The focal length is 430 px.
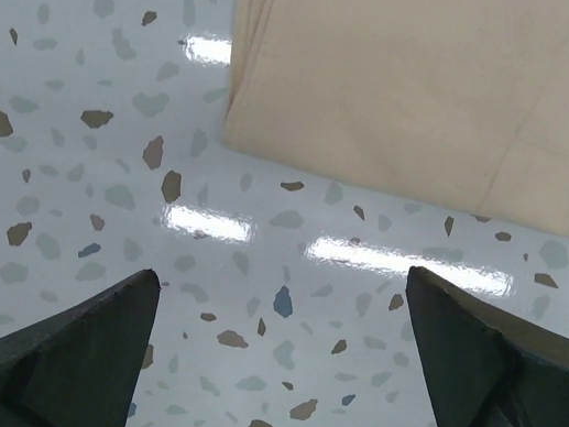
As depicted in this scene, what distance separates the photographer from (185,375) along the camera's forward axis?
0.300 metres

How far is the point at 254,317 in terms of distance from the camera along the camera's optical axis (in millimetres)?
287

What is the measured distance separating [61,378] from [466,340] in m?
0.087

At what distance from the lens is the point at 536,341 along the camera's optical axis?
8.1 cm

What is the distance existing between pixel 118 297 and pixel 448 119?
0.209 m

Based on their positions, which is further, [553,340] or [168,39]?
[168,39]

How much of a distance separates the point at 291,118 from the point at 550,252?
0.187 metres

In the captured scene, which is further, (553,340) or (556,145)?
(556,145)

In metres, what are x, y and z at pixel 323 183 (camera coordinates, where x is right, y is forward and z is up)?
(0.024, 0.264, 0.019)

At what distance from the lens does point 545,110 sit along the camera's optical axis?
22.6 cm

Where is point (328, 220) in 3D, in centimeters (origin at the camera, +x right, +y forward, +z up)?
(2.8, 26.9, -0.4)

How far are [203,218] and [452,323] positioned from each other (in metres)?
0.195

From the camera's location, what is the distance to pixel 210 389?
30.1cm

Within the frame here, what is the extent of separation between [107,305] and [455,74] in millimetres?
222

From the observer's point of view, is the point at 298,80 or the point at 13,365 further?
the point at 298,80

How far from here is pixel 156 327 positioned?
0.292 metres

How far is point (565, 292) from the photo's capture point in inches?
10.68

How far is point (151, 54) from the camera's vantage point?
253 mm

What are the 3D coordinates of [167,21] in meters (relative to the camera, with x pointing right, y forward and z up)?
(-0.067, 0.248, 0.111)

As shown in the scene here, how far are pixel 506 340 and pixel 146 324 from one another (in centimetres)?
10.5

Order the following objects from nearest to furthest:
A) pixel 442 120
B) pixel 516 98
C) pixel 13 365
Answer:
pixel 13 365, pixel 516 98, pixel 442 120

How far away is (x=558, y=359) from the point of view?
69mm

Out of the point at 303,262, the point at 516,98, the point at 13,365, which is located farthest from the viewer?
the point at 303,262
